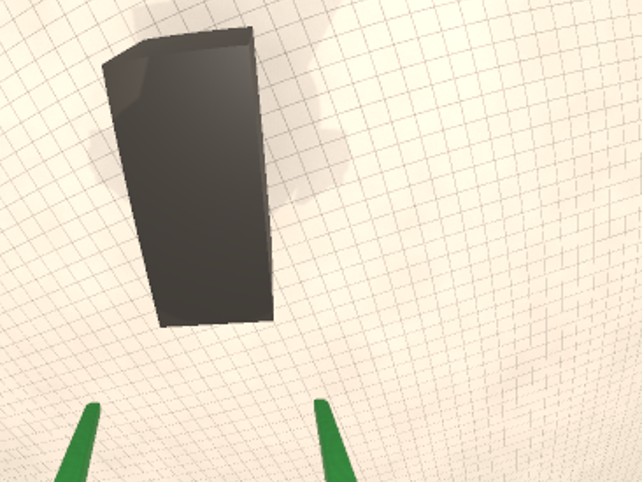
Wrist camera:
<question>Which one's nearer, the spot at [386, 258] or the block @ [197, 174]?</question>
<answer>The block @ [197, 174].</answer>
<question>Compute the depth of the spot at [418, 51] in camera coordinates. Answer in metres.</question>
<answer>0.194 m.</answer>
<question>Where along the depth axis is the spot at [251, 86], counting from the camera (metres)?</question>
<answer>0.140 m.</answer>
